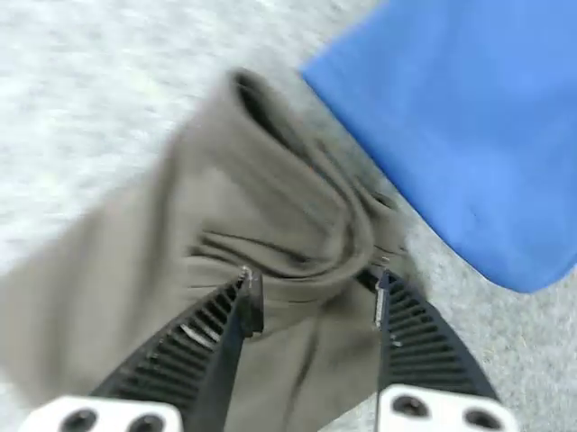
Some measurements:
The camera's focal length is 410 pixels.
pixel (394, 100) or pixel (544, 380) farther away = Pixel (544, 380).
depth reading for pixel (567, 159) = 17.9 cm.
the blue shirt seen at (469, 118) to pixel (412, 148) dist = 2.7 cm.
point-to-point distance pixel (490, 78)–pixel (544, 380) = 15.5 cm.
distance between pixel (277, 49) and pixel (394, 100) = 6.0 cm.
the blue shirt seen at (469, 118) depth value = 17.9 cm.
pixel (277, 49) depth (from camera) = 19.3 cm.
depth to pixel (412, 148) = 18.1 cm.
